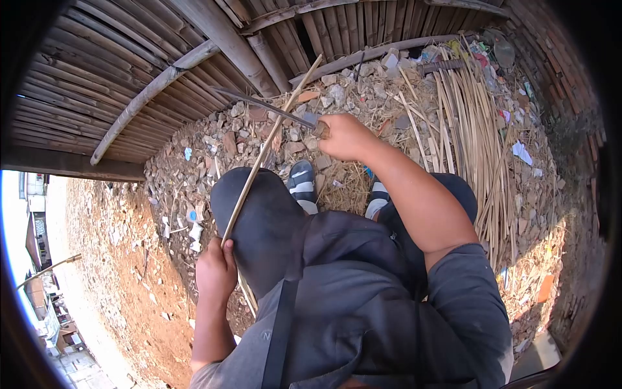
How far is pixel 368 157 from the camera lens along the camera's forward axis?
317mm

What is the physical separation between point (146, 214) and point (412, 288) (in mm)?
1375

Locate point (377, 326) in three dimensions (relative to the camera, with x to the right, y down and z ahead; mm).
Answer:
(84, 164, 191)

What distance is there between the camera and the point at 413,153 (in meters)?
0.70

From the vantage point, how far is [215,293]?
0.954 feet

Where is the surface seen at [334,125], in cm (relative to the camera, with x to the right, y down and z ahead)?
(4.6, -11.8, 34.2)

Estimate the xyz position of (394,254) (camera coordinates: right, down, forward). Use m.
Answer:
(0.166, 0.119, 0.343)

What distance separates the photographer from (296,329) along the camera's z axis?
215 mm

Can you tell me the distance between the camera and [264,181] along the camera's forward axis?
40.4 centimetres

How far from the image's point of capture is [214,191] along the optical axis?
0.39 metres

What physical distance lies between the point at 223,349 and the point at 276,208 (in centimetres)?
31.0

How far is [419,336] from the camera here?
0.498ft

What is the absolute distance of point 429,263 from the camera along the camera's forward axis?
0.27m

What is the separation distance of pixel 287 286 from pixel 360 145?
9.84 inches

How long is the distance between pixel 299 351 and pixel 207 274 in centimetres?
21.1

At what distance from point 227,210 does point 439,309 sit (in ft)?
1.29

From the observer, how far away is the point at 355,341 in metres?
0.18

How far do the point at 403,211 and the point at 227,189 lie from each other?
328mm
